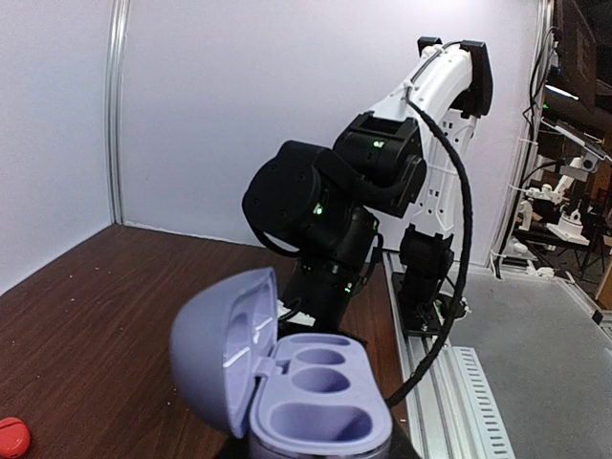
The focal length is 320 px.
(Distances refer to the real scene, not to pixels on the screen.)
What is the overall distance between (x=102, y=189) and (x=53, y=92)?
1.007 feet

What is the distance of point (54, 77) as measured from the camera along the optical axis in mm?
474

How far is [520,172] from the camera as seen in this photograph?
0.626 meters

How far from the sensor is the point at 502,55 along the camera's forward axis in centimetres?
55.0

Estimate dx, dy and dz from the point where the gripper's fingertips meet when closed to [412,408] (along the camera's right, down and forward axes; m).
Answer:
(0.118, 0.151, 0.247)

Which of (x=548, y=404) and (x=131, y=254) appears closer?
(x=548, y=404)

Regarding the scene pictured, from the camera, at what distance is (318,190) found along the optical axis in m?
0.198

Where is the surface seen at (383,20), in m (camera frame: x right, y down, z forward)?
(0.148, -0.463, 0.563)

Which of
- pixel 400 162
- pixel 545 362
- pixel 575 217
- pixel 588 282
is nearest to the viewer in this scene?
pixel 400 162

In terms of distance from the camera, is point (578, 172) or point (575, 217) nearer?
point (578, 172)

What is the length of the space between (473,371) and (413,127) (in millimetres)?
352

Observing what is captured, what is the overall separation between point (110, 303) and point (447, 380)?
0.531 meters

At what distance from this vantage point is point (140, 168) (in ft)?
2.467

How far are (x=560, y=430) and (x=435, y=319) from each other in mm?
276

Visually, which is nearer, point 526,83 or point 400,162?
point 400,162

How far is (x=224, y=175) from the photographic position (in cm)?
73.4

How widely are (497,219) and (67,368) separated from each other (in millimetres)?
881

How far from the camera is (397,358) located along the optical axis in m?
0.429

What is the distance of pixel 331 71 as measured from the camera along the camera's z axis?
62.0cm

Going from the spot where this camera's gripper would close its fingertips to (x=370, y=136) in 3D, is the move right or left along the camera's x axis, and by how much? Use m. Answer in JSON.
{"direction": "right", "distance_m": 0.049}

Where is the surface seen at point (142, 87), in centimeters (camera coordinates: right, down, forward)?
(-43.2, -38.3, 67.1)

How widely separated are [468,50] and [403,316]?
1.345 ft

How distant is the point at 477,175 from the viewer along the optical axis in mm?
661

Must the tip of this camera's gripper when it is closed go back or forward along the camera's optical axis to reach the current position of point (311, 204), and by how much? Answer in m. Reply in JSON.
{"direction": "forward", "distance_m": 0.102}

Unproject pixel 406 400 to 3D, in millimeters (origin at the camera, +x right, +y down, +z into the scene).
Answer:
(114, 199, 353)

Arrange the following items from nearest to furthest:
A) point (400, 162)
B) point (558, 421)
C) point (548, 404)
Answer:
point (400, 162) < point (558, 421) < point (548, 404)

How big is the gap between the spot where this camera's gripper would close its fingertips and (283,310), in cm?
16.9
